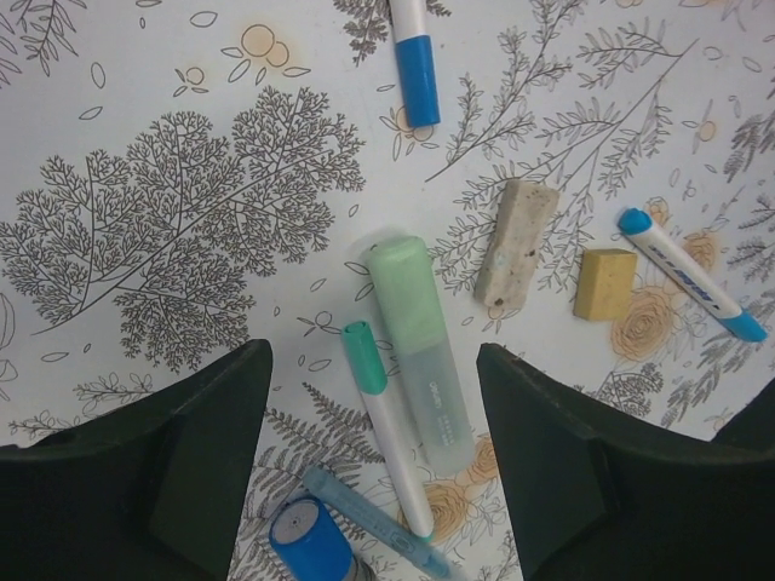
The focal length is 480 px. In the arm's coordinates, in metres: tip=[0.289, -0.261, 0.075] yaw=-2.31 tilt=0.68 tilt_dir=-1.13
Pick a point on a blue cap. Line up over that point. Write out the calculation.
Blue cap: at (413, 51)
Where the gripper would land: (338, 307)
Gap right in the picture ≈ 0.026 m
Gap up in the picture ≈ 0.096 m
Picture right, in the arm's axes = (cos(yaw), sin(yaw)) = (cos(-2.31), sin(-2.31)) = (-0.674, -0.739)
Picture up, in the arm's axes = (-sin(yaw), cos(yaw)) = (0.739, -0.674)
Move = gap right × picture right + gap up × picture up = 0.026 × (-0.674, -0.739) + 0.096 × (0.739, -0.674) = (0.053, -0.084) m
New position = tip + move = (0.289, -0.261) + (0.053, -0.084) = (0.342, -0.345) m
Length of the move = √(0.053² + (-0.084)²) = 0.099 m
Lined up to begin with (within 0.02 m)? 0.099 ≥ 0.02, so no
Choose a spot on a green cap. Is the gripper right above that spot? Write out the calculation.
Green cap: at (400, 265)
Where the gripper would land: (338, 307)
Gap right in the picture ≈ 0.020 m
Gap up in the picture ≈ 0.021 m
Picture right, in the arm's axes = (cos(yaw), sin(yaw)) = (cos(-2.31), sin(-2.31)) = (-0.674, -0.739)
Picture up, in the arm's axes = (-sin(yaw), cos(yaw)) = (0.739, -0.674)
Move = gap right × picture right + gap up × picture up = 0.020 × (-0.674, -0.739) + 0.021 × (0.739, -0.674) = (0.002, -0.029) m
New position = tip + move = (0.289, -0.261) + (0.002, -0.029) = (0.291, -0.290) m
Length of the move = √(0.002² + (-0.029)²) = 0.029 m
Lined up (within 0.02 m)? 0.029 ≥ 0.02, so no
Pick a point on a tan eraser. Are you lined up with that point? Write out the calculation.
Tan eraser: at (528, 205)
Where the gripper would land: (338, 307)
Gap right in the picture ≈ 0.077 m
Gap up in the picture ≈ 0.043 m
Picture right, in the arm's axes = (cos(yaw), sin(yaw)) = (cos(-2.31), sin(-2.31)) = (-0.674, -0.739)
Picture up, in the arm's axes = (-sin(yaw), cos(yaw)) = (0.739, -0.674)
Move = gap right × picture right + gap up × picture up = 0.077 × (-0.674, -0.739) + 0.043 × (0.739, -0.674) = (-0.020, -0.086) m
New position = tip + move = (0.289, -0.261) + (-0.020, -0.086) = (0.269, -0.347) m
Length of the move = √((-0.020)² + (-0.086)²) = 0.088 m
Lined up (within 0.02 m)? 0.088 ≥ 0.02, so no
